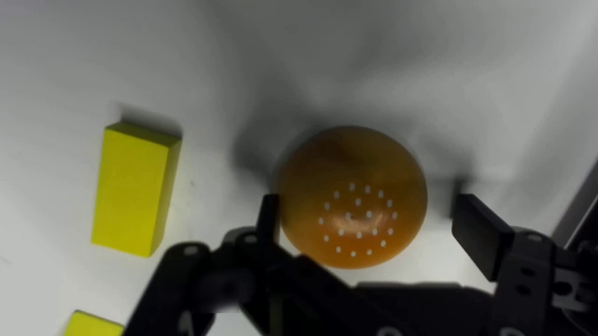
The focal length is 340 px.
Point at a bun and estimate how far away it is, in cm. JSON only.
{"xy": [350, 200], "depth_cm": 14.0}
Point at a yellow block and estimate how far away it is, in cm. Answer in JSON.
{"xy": [133, 188], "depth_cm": 14.8}
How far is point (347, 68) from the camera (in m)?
0.142
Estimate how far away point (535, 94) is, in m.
0.144
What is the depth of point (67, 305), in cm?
19.1
